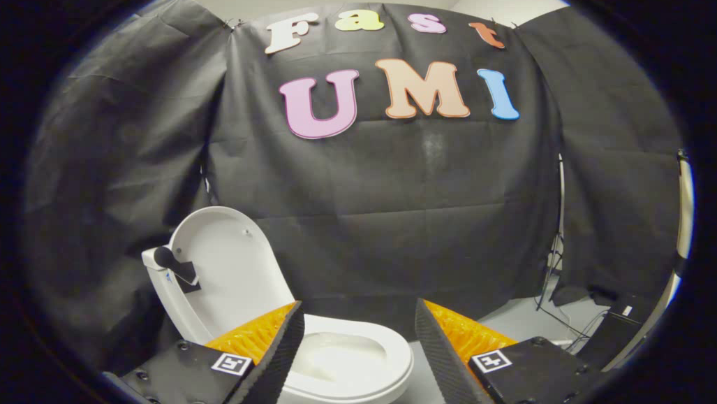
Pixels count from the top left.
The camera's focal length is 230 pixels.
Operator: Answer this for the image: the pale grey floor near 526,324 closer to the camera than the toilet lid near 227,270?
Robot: No.
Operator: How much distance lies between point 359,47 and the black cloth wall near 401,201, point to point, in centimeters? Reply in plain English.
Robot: distance from point 359,47 to the black cloth wall near 401,201 is roughly 74.9 cm
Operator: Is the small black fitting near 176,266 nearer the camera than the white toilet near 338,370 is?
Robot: Yes.
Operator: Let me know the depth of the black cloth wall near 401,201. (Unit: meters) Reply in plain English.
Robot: Looking through the camera, the black cloth wall near 401,201 is about 0.783 m away.
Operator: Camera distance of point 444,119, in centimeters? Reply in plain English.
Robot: The range from the camera to point 444,119 is 75.8 cm.
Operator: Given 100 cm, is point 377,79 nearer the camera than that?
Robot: Yes.
